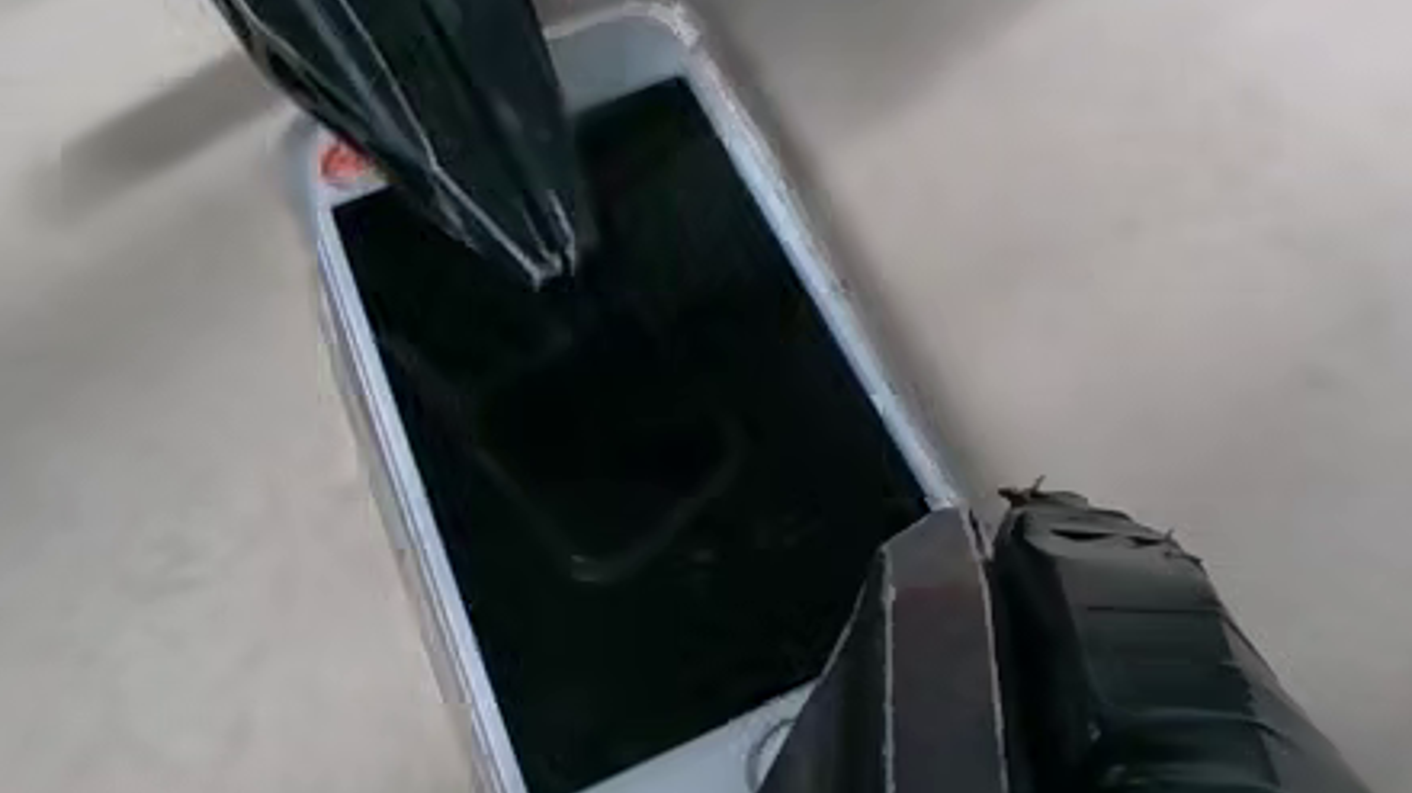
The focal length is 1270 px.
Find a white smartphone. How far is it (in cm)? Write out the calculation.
Location: (643, 470)
Edges: (398, 559), (897, 392)
Apparent size = √((897 - 398)² + (559 - 392)²) = 526 px
Actual size ≈ 6.2 cm
Distance from the camera = focal length · actual size / apparent size = 1270 · 6.2 / 526 = 15.0 cm
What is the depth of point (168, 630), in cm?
14.7
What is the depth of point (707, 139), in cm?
17.1
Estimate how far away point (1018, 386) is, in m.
0.158
